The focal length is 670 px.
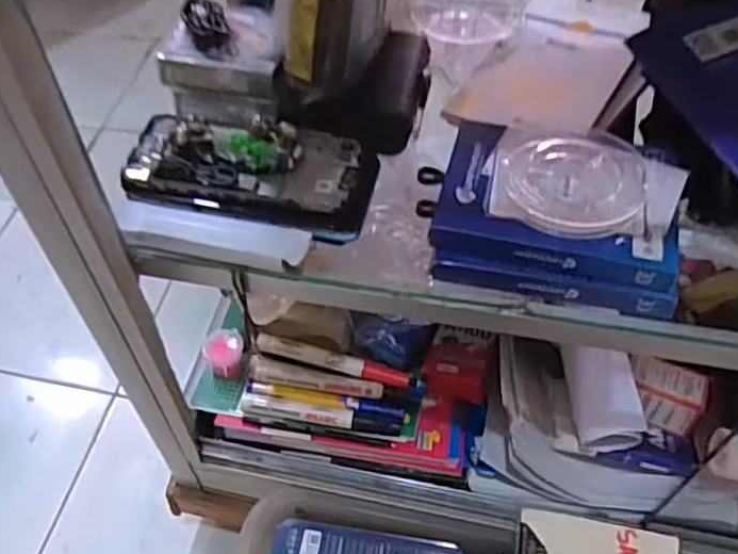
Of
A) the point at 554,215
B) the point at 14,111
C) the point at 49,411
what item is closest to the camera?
the point at 14,111

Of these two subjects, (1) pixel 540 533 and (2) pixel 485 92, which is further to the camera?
(2) pixel 485 92

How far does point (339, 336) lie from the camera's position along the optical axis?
1.979 ft

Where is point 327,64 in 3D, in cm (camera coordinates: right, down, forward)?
(-2.8, -13.7, 43.8)

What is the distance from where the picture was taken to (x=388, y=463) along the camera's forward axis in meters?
0.585

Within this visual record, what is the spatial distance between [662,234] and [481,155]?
11.4 centimetres

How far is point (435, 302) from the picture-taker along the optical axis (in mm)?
415

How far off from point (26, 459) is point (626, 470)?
0.660 meters

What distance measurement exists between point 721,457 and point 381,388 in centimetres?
26.3

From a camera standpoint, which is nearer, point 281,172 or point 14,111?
point 14,111

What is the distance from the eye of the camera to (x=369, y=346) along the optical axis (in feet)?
1.968

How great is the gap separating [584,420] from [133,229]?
0.381 metres

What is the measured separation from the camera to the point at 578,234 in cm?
39.1

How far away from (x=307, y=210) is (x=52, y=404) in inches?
22.38

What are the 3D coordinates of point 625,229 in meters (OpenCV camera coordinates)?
(0.143, -0.026, 0.391)

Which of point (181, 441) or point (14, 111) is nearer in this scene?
point (14, 111)

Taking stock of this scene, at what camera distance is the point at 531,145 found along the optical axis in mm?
427

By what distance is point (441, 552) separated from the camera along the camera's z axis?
56.7 cm

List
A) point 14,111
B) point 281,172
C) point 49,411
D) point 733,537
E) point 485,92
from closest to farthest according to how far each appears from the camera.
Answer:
1. point 14,111
2. point 281,172
3. point 485,92
4. point 733,537
5. point 49,411

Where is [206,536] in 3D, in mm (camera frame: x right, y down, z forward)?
(-179, 285, 718)

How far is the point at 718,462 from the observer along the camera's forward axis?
1.684 ft

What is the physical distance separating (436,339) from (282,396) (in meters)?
0.156

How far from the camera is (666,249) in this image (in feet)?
1.257
